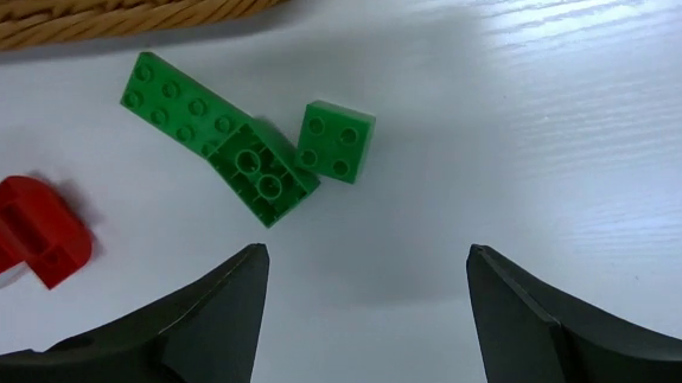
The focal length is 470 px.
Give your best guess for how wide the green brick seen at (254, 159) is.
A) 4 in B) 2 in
B) 2 in
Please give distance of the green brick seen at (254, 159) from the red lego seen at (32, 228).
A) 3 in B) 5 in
B) 5 in
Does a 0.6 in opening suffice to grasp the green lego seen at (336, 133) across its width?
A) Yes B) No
B) No
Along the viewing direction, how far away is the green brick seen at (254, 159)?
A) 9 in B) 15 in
A) 9 in
